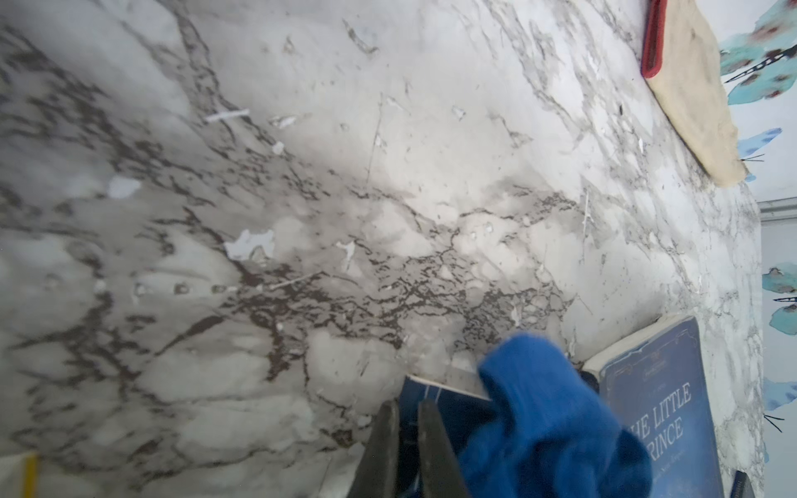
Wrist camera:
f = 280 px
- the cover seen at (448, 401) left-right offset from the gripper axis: 1.6 centimetres right
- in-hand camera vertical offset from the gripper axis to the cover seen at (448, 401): 0.2 centimetres up
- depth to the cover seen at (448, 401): 9.6 centimetres
